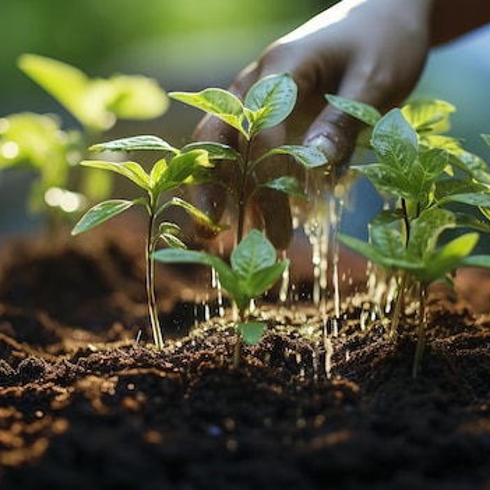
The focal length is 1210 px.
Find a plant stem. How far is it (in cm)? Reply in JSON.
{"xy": [150, 278], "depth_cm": 57.2}
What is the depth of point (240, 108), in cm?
54.6
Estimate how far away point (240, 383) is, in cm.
50.5
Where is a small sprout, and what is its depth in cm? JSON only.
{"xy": [418, 204], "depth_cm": 57.3}
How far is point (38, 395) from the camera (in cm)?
50.9
